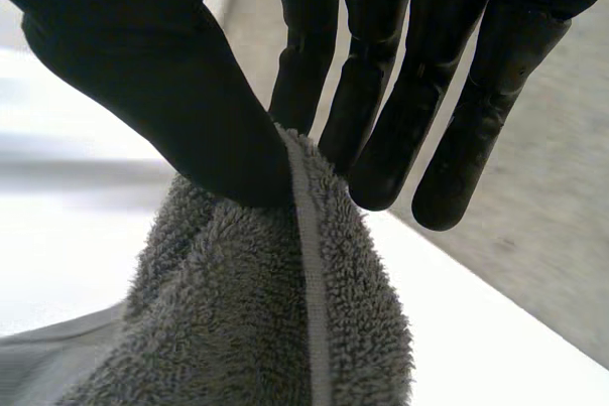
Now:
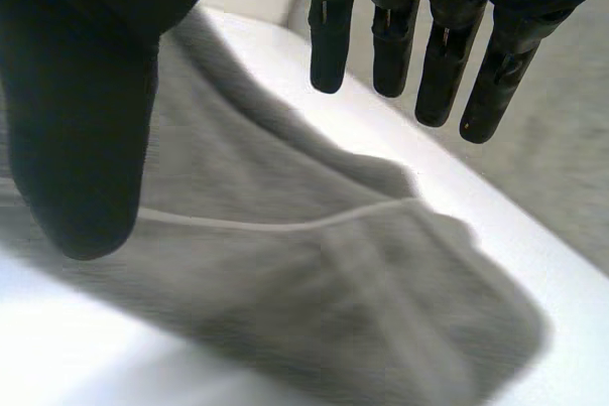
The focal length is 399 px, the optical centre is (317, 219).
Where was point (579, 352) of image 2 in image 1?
[465, 361]
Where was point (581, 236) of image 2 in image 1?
[474, 257]
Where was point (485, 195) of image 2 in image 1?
[390, 228]
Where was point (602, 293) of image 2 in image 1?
[493, 306]
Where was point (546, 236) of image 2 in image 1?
[446, 259]
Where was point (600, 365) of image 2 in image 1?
[484, 370]
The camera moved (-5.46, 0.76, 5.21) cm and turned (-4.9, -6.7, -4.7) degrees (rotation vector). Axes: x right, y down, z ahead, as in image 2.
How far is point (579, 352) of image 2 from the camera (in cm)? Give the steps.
Match in image 1: (465, 361)
Lens distortion: small
With the camera's turn undone = (465, 361) rotated by (4.9, 6.7, 4.7) degrees = (504, 343)
Parallax in x = 504 - 579 = -75 px
Pixels from centre = 504 - 317 = 187 px
Depth = (focal length * move right - pixels from centre * move ahead) / parallax = (399 * (-5.46) - 187 * 5.21) / (-75) = (-2178.54 - 974.27) / (-75) = -3152.81 / (-75) = 42.0 cm
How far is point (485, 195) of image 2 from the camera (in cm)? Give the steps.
Match in image 1: (390, 228)
Lens distortion: small
With the camera's turn undone = (390, 228) rotated by (4.9, 6.7, 4.7) degrees = (440, 202)
Parallax in x = 440 - 485 = -45 px
Pixels from centre = 440 - 317 = 123 px
Depth = (focal length * move right - pixels from centre * move ahead) / parallax = (399 * (-5.46) - 123 * 5.21) / (-45) = (-2178.54 - 640.83) / (-45) = -2819.37 / (-45) = 62.7 cm
